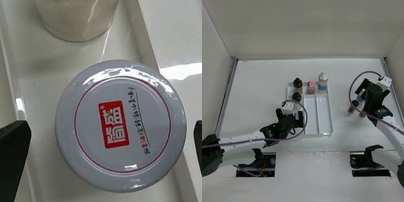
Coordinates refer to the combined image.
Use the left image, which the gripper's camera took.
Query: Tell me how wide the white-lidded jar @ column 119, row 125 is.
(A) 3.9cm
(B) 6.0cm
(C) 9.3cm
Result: B
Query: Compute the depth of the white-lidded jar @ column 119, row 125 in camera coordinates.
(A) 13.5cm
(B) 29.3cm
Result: A
